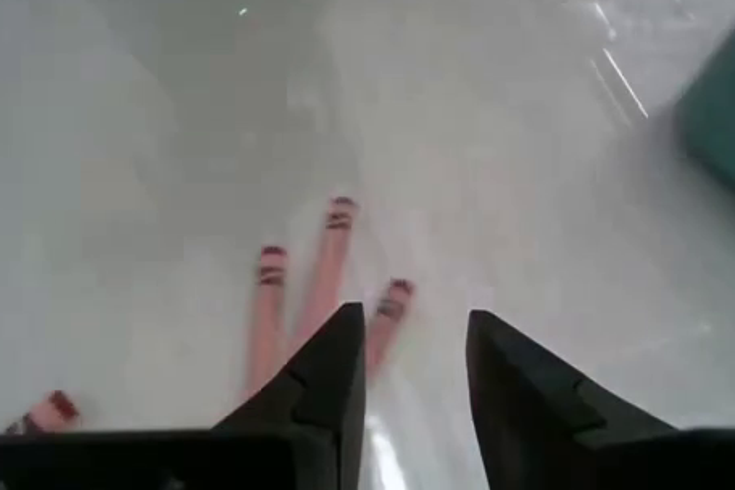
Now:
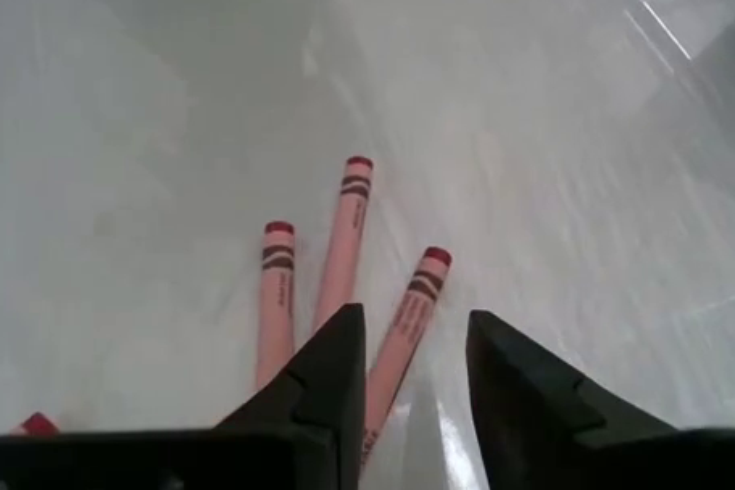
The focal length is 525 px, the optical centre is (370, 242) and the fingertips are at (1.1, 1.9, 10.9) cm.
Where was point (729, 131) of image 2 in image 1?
[653, 206]
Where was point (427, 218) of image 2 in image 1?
[395, 255]
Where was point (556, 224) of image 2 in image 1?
[505, 267]
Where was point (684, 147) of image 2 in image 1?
[617, 213]
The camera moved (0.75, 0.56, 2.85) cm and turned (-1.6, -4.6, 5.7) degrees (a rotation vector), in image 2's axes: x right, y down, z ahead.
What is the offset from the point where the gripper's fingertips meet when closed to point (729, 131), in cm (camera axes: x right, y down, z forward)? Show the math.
In image 1: (653, 206)
Lens distortion: small
With the camera's turn undone = (653, 206) rotated by (1.6, 4.6, -5.7) degrees = (705, 158)
Shift in y = 158 - 131 = 27 px
Pixels from centre = 158 - 242 = -84 px
Depth = (focal length · move down - pixels from centre · move ahead) / shift = (525 · 0.56 - (-84) · 2.85) / 27 = (294 - (-239.4)) / 27 = 533.4 / 27 = 19.8 cm
Right of the camera = (x - centre x) · depth / focal length = (729 - 370) · 19.8 / 525 = 13.5 cm
Down from the camera = (y - centre y) · depth / focal length = (131 - 242) · 19.8 / 525 = -4.2 cm
From the fingertips = (right, down, depth) - fingertips = (13.5, -4.2, 19.8) - (1.1, 1.9, 10.9) = (12.4, -6.1, 8.9) cm
Between the fingers? no
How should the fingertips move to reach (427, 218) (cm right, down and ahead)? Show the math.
In image 1: (395, 255)
Lens distortion: small
With the camera's turn undone = (395, 255) rotated by (1.6, 4.6, -5.7) degrees = (438, 236)
Shift in y = 236 - 218 = 18 px
Pixels from centre = 236 - 242 = -6 px
Depth = (focal length · move down - pixels from centre · move ahead) / shift = (525 · 0.56 - (-6) · 2.85) / 18 = (294 - (-17.1)) / 18 = 311.1 / 18 = 17.3 cm
Right of the camera = (x - centre x) · depth / focal length = (427 - 370) · 17.3 / 525 = 1.9 cm
Down from the camera = (y - centre y) · depth / focal length = (218 - 242) · 17.3 / 525 = -0.8 cm
From the fingertips = (right, down, depth) - fingertips = (1.9, -0.8, 17.3) - (1.1, 1.9, 10.9) = (0.8, -2.7, 6.4) cm
Between the fingers? no
